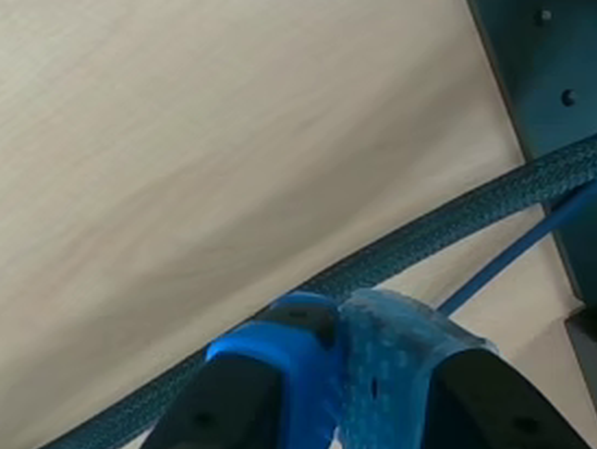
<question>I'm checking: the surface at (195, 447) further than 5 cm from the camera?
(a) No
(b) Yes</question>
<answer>(b)</answer>
